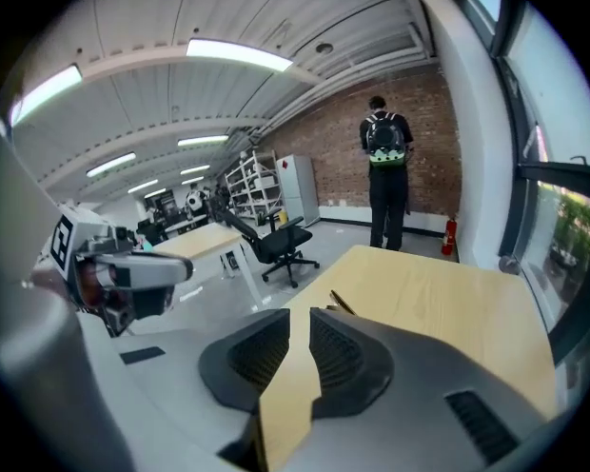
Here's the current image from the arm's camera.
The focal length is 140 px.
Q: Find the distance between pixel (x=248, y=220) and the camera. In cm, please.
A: 442.6 cm
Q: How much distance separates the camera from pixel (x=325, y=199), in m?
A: 2.908 m
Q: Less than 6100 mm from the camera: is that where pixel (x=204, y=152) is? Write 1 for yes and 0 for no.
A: 1
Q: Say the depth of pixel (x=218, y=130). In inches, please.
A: 113.4 in
